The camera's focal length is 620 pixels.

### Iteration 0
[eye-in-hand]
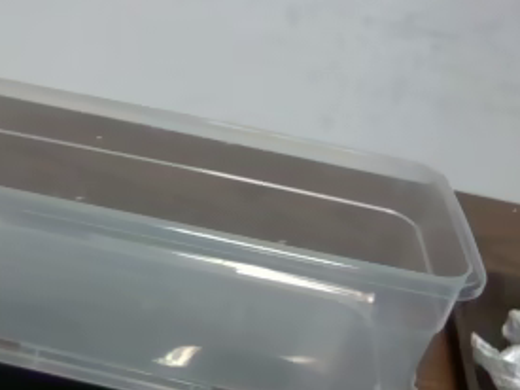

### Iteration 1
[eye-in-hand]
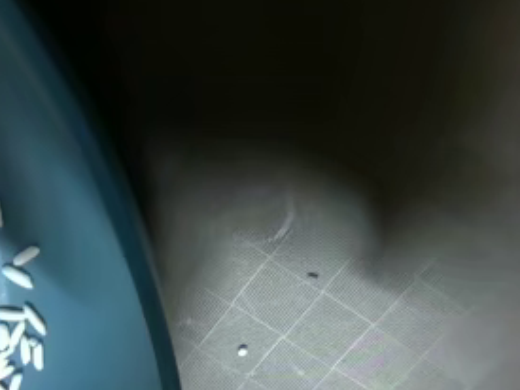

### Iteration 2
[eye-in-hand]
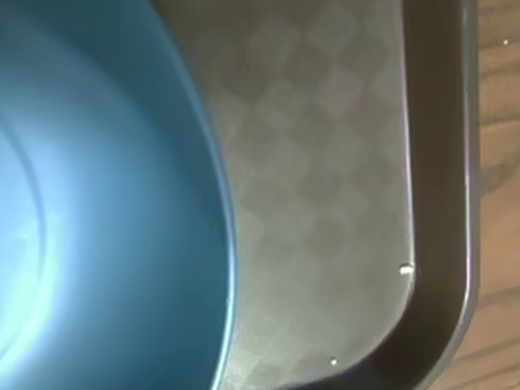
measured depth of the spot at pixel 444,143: 192 mm
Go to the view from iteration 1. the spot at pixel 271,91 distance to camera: 105 mm
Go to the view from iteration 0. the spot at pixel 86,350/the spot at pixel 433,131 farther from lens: the spot at pixel 433,131
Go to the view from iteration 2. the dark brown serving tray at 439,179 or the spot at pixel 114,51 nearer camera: the spot at pixel 114,51
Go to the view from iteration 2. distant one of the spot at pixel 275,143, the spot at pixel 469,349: the spot at pixel 469,349
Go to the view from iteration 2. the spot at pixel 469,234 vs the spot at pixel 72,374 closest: the spot at pixel 72,374
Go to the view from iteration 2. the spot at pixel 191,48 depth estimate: 165 mm
